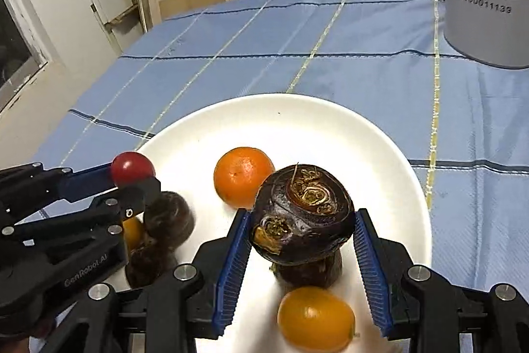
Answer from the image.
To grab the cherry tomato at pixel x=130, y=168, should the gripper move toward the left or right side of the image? left
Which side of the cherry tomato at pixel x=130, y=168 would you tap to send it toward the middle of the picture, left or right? left
